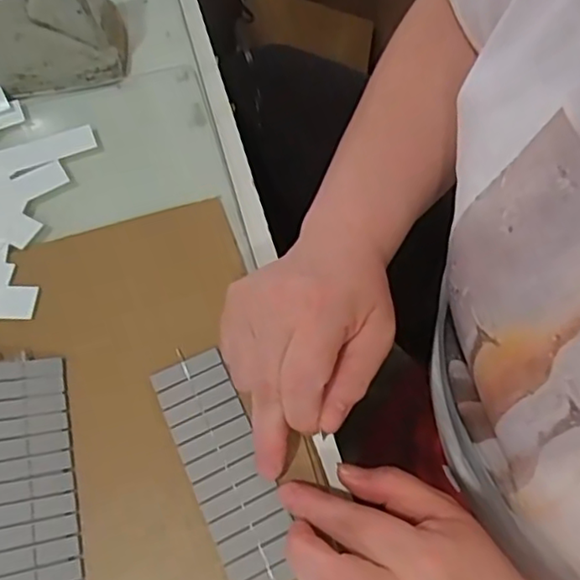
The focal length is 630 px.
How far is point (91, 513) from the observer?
32.4 centimetres

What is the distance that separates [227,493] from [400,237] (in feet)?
0.570

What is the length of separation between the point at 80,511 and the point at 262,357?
0.395 ft

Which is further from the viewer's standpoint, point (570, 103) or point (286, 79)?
point (286, 79)

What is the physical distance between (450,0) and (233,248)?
20.6 centimetres

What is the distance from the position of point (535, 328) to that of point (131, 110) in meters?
0.313

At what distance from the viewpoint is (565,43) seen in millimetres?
258

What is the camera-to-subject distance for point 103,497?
328 millimetres

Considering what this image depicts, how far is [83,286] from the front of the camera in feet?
1.246

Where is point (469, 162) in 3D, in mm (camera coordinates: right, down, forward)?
(93, -66, 319)

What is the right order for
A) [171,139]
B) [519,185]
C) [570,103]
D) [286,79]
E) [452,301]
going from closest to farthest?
[570,103]
[519,185]
[452,301]
[171,139]
[286,79]

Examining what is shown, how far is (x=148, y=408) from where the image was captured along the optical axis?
349 millimetres

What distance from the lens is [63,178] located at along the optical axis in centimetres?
41.7

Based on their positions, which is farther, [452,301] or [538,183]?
[452,301]

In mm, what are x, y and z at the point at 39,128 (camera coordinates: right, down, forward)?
(-171, -110, 436)

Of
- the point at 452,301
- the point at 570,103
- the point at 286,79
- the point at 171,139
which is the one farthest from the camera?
the point at 286,79

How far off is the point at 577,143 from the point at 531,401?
0.118 m

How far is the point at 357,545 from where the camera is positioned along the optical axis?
0.947 feet

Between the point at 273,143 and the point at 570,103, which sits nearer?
the point at 570,103

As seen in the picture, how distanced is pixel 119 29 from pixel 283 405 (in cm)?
31.6

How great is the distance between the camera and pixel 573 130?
0.257 metres

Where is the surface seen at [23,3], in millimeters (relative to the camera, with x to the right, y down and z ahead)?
(-177, -191, 424)

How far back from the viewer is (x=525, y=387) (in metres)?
0.292
